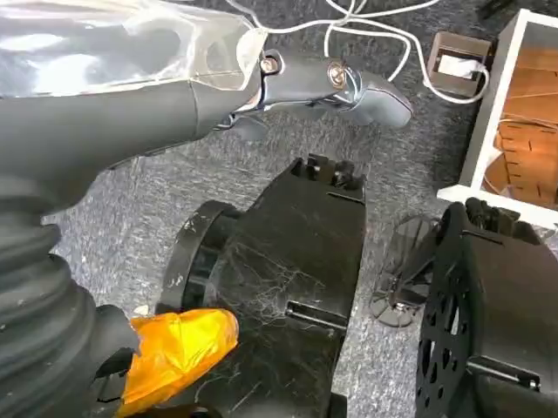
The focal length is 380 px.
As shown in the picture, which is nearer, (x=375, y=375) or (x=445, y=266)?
(x=445, y=266)

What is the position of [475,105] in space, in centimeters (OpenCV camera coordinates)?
(36.8, -19.4, 66.3)

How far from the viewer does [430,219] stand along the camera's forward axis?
2.293ft

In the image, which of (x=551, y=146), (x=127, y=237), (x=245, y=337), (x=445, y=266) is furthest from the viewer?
(x=127, y=237)

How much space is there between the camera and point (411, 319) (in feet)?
2.348

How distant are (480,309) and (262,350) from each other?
0.146 meters

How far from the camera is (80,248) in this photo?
850mm

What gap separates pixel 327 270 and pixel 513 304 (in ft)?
0.424

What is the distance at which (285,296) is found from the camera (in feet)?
0.774

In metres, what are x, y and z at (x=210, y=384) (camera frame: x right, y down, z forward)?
(-0.032, 0.084, 0.181)

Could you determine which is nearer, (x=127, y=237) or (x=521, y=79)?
(x=521, y=79)

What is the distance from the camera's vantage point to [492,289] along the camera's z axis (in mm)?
247

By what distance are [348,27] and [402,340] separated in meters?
0.625

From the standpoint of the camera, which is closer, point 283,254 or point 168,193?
point 283,254

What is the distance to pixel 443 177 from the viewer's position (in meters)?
0.688

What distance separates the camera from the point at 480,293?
0.245 meters

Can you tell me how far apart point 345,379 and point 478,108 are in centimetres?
59.4

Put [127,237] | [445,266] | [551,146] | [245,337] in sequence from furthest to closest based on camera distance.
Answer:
[127,237] → [551,146] → [445,266] → [245,337]

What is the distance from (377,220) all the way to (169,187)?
435mm

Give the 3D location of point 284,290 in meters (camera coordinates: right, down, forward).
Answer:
(0.004, 0.052, 0.239)

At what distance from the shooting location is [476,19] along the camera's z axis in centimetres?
65.5

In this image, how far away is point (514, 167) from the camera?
0.627 metres

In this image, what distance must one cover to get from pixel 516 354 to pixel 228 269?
0.187 metres
